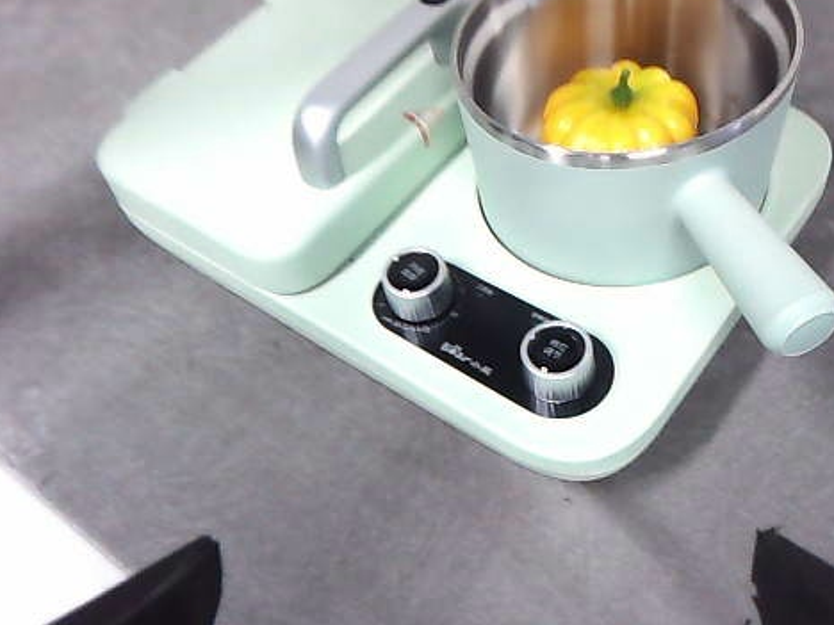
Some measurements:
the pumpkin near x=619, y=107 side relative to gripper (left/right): Right
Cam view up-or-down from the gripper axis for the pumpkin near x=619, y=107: Up
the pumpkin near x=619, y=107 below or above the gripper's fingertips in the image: Above
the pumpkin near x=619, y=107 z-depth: 387 millimeters
